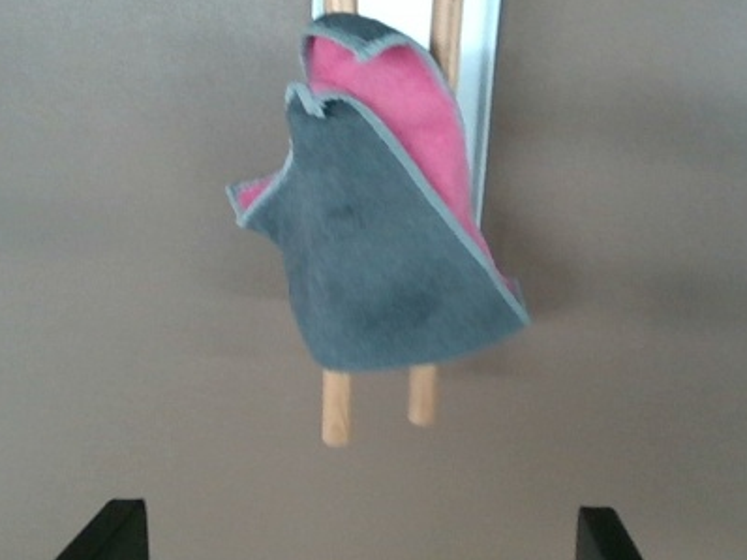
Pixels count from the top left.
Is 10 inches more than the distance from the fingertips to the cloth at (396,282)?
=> yes
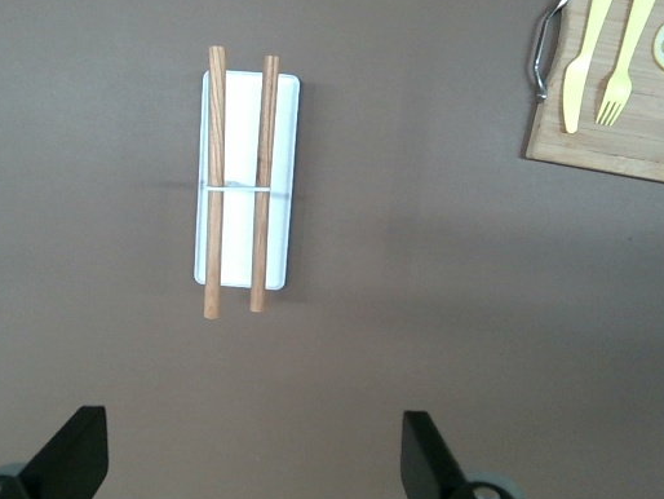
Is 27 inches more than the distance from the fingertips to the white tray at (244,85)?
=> yes
